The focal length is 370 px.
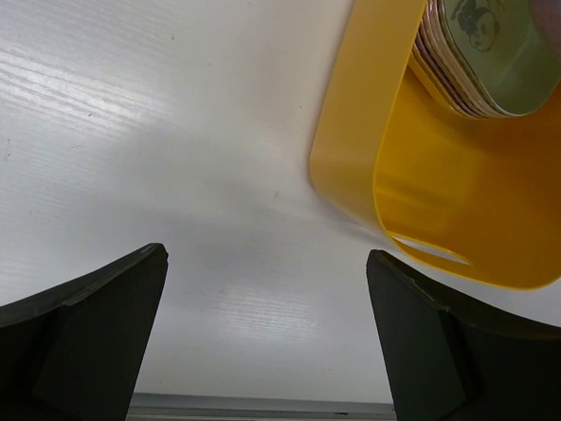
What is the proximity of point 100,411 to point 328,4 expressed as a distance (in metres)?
0.301

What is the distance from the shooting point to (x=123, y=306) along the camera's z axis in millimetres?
111

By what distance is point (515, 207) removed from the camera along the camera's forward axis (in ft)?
1.069

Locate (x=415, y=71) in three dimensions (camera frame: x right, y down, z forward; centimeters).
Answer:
(11.2, -11.5, 30.8)

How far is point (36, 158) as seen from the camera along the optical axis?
240 millimetres

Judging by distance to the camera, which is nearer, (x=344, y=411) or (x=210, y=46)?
(x=210, y=46)

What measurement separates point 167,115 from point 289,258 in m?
0.151

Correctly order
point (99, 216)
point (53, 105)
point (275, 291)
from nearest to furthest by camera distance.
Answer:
point (53, 105)
point (99, 216)
point (275, 291)

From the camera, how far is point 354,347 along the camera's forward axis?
0.366 metres

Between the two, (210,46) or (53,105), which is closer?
(53,105)

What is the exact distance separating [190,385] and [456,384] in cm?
28.4

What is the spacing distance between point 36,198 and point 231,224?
135 millimetres

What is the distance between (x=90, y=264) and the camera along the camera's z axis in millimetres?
264

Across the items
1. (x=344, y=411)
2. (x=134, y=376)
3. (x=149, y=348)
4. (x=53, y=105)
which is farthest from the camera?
(x=344, y=411)

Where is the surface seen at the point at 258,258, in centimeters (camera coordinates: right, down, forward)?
(-1.8, 4.0, 31.0)

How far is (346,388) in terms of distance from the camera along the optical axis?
37.2cm

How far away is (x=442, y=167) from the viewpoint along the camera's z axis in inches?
14.16

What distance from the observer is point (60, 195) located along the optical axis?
249 mm

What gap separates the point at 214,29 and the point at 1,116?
0.149 meters

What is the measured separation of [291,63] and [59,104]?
0.166m

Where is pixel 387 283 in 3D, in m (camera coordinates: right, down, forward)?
(0.035, 0.024, 0.122)

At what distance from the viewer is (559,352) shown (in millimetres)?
48

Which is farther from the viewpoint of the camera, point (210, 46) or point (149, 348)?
point (149, 348)
